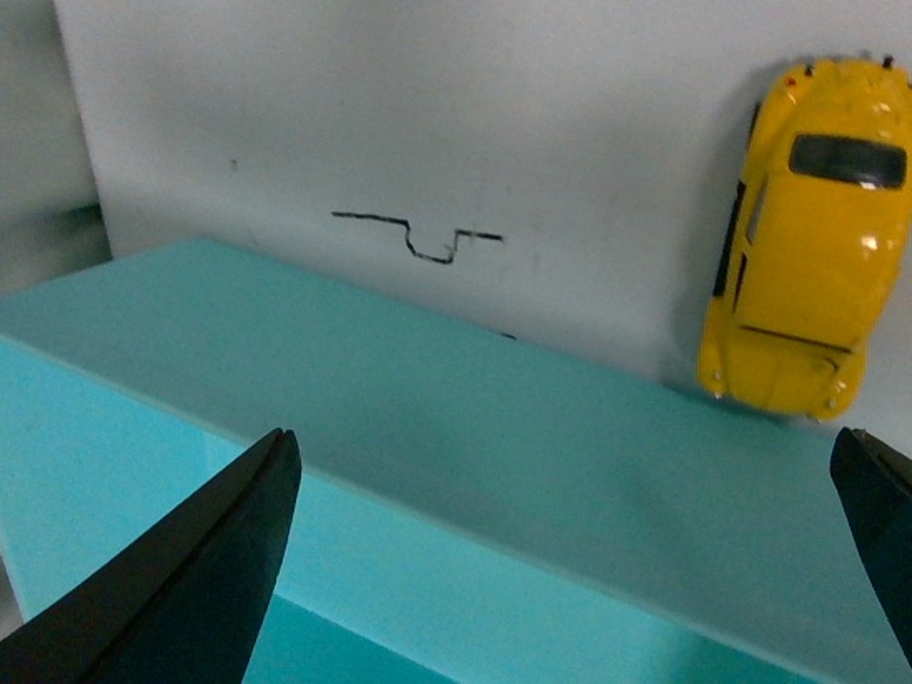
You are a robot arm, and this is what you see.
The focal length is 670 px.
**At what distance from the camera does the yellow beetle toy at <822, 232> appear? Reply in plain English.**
The z-distance from the camera to the yellow beetle toy at <822, 232> is 16.8cm.

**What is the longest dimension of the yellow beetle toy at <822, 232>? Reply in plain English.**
Physically, the yellow beetle toy at <822, 232> is about 10.0cm in length.

